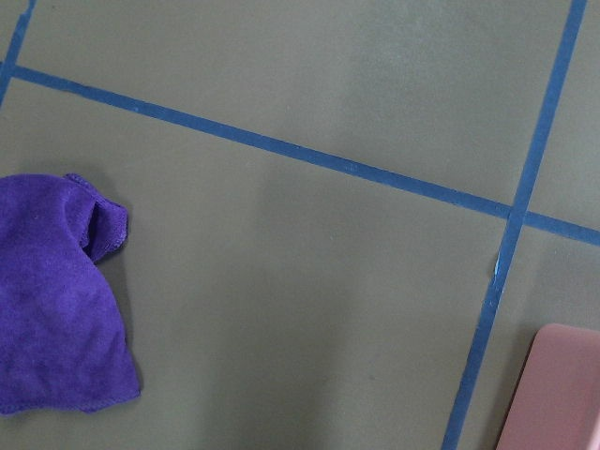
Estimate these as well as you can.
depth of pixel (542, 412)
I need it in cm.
Approx. 24.8 cm.

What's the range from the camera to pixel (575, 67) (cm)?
Approx. 30.2 cm.

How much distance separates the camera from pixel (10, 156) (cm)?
Approx. 33.6 cm.

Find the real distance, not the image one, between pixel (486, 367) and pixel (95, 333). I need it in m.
Approx. 0.268 m.

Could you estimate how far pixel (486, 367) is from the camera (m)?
Approx. 0.296 m.

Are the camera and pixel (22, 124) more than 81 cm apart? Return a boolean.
False

